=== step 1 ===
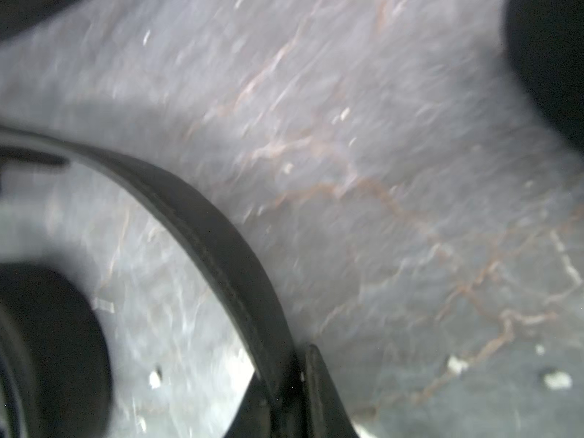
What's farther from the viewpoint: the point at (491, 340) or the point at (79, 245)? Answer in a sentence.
Between the point at (79, 245) and the point at (491, 340), the one that lies farther from the camera is the point at (79, 245).
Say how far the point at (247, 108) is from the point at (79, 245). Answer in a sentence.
Going straight from the point at (247, 108) to the point at (79, 245) covers 4.4 inches.
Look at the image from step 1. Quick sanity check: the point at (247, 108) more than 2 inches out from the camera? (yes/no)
yes
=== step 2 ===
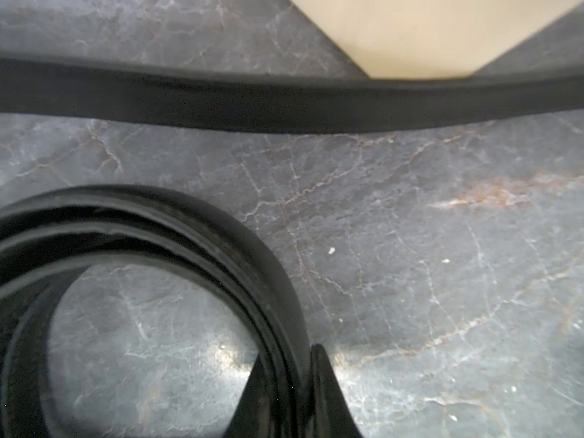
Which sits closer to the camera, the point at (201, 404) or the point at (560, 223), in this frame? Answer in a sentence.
Of the point at (201, 404) and the point at (560, 223), the shallower in depth is the point at (560, 223).
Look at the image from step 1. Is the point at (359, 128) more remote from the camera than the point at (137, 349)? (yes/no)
no
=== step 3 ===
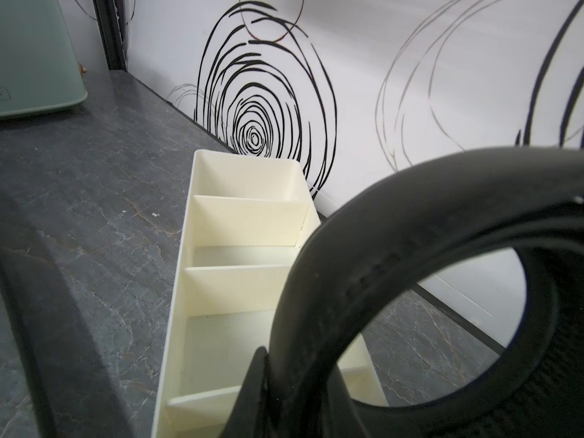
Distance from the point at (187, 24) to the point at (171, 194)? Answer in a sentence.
The direct distance between the point at (171, 194) and the point at (187, 24) works out to 13.3 inches.
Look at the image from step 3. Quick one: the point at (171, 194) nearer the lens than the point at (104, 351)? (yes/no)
no
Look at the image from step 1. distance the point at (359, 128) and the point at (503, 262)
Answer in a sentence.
The straight-line distance between the point at (359, 128) and the point at (503, 262) is 2.2 inches.
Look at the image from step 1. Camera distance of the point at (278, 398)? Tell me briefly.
The point at (278, 398) is at a depth of 2.7 inches.
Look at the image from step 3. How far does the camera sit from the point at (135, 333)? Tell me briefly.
The point at (135, 333) is at a depth of 9.3 inches.
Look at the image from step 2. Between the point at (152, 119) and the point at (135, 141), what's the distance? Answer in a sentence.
In the real scene, the point at (152, 119) and the point at (135, 141) are separated by 0.6 inches, point to point.
